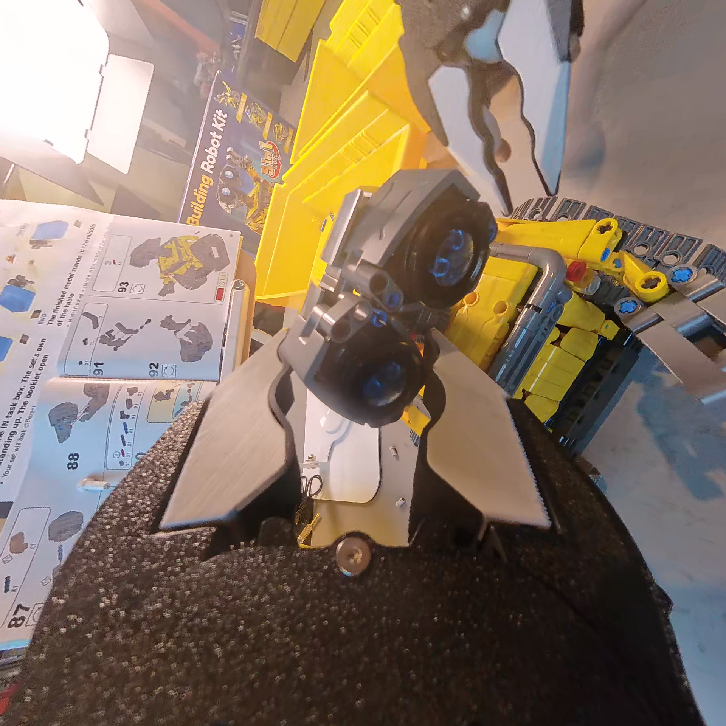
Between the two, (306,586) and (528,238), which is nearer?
(306,586)

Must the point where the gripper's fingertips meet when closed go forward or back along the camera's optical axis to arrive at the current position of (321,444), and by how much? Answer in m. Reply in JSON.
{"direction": "forward", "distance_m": 0.269}

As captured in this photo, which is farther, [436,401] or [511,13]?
[511,13]

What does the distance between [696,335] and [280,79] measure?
3.491 feet

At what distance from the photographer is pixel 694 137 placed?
0.589 feet

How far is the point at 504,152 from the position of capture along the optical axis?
274mm

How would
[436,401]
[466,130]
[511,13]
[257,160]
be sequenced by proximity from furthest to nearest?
[257,160] → [466,130] → [511,13] → [436,401]

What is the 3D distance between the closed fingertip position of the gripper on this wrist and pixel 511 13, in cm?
19.4

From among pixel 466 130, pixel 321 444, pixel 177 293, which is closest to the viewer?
pixel 466 130

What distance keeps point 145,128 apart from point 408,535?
720mm

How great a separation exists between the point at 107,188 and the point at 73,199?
0.058 metres

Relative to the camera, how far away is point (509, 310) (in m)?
0.125

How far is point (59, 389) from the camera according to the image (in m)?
0.246

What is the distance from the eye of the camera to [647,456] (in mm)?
167

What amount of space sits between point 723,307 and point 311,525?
1.390ft

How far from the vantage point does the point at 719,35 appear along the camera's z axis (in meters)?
0.180

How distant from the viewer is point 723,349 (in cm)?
8.9

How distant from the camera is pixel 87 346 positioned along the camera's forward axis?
267mm

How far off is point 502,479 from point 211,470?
67 mm

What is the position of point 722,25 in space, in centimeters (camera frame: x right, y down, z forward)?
(21.2, -19.9, 18.0)

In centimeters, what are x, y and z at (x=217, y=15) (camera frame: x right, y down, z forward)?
(-27.5, -65.8, 57.7)

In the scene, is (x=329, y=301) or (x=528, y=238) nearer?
(x=329, y=301)

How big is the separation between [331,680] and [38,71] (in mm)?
706

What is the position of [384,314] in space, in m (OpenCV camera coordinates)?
(0.007, -0.015, 0.094)

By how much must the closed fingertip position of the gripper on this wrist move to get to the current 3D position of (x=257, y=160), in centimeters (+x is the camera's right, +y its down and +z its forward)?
(-19.5, -36.0, 41.0)

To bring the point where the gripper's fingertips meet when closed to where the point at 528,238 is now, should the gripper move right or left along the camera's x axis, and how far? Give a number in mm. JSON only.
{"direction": "right", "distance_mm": 74}

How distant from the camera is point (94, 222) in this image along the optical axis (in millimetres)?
319
